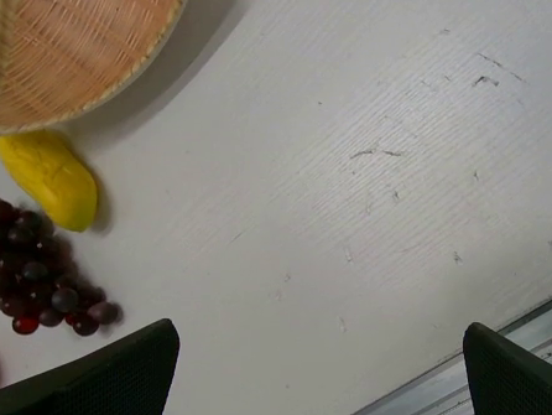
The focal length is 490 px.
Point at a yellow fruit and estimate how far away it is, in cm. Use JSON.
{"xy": [40, 161], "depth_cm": 39.6}
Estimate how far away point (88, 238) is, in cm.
43.2
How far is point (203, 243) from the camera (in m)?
0.38
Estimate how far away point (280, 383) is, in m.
0.36
